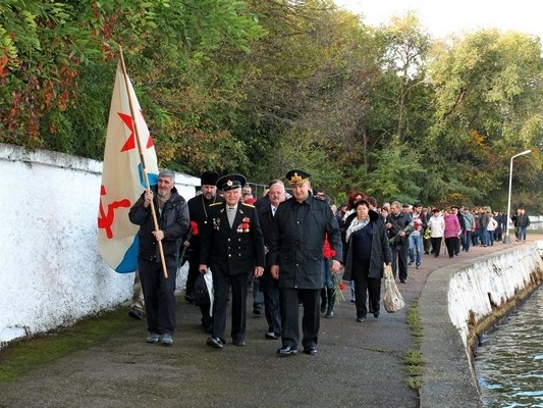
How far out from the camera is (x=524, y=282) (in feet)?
94.0

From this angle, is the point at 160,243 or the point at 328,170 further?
the point at 328,170

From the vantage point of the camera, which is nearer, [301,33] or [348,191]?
[301,33]

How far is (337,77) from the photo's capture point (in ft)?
77.4

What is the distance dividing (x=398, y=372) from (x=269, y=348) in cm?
162

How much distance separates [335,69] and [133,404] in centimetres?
1866

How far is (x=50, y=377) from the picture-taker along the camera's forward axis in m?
6.36

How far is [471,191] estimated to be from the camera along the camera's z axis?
46.9m

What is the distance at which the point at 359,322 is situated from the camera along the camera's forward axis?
1053 cm

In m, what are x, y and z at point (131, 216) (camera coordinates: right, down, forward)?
(-1.51, 0.14, 8.00)

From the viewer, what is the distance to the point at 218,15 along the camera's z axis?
6943 millimetres

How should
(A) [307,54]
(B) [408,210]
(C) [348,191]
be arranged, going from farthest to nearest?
(C) [348,191] > (A) [307,54] > (B) [408,210]

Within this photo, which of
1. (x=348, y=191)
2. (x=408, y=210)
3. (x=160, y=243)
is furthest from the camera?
(x=348, y=191)

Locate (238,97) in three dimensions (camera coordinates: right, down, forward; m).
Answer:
(-0.78, -2.55, 17.67)

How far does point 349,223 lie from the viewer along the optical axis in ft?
37.8

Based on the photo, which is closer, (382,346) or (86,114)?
(382,346)

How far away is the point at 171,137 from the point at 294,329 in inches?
255

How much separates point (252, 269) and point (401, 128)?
41.0 metres

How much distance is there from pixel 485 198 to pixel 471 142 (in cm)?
616

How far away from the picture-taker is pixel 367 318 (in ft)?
35.9

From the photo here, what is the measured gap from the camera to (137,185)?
858 centimetres

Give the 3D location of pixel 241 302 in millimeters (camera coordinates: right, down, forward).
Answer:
(-330, 1099, 8262)

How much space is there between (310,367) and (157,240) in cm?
208
